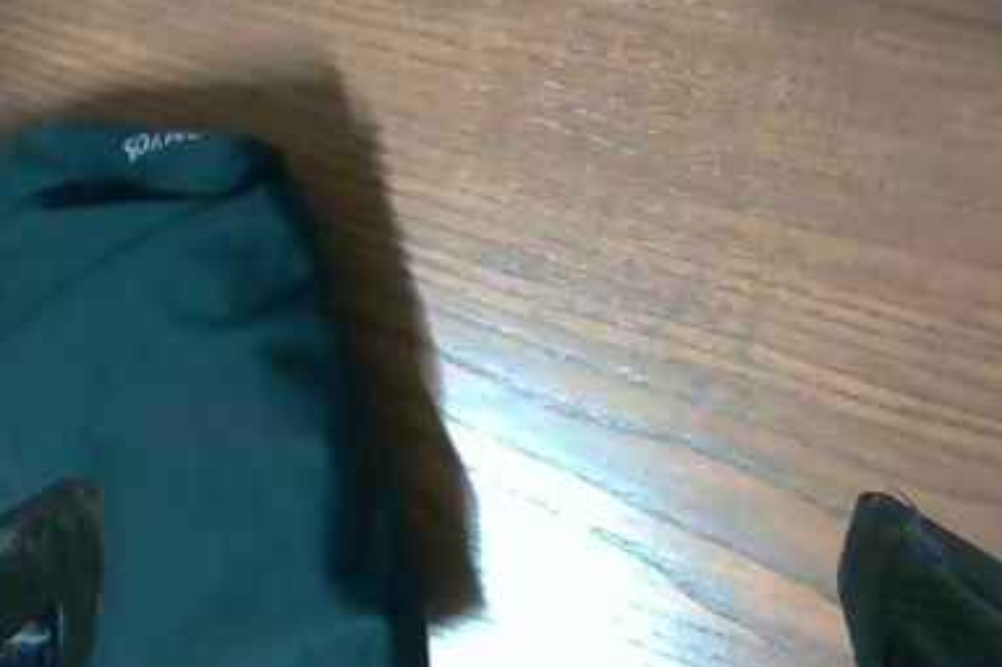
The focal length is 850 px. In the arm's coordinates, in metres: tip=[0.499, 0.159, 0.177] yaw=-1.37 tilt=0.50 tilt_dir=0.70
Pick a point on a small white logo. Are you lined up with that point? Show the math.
Small white logo: at (142, 145)
Going straight down, the gripper lands at: (620, 358)
Offset right in the picture: about -0.148 m
Offset up in the picture: about 0.067 m
Picture right, in the arm's axes = (cos(yaw), sin(yaw)) = (cos(-1.37), sin(-1.37)) = (0.199, -0.980)
Picture up, in the arm's axes = (-sin(yaw), cos(yaw)) = (0.980, 0.199)
Move = offset right * picture right + offset up * picture up = -0.148 * (0.199, -0.980) + 0.067 * (0.980, 0.199) = (0.036, 0.158) m
New position = tip + move = (0.499, 0.159) + (0.036, 0.158) = (0.535, 0.317) m
Length of the move = sqrt(0.036^2 + 0.158^2) = 0.162 m
Lined up (within 0.02 m)? 0.162 >= 0.02, so no
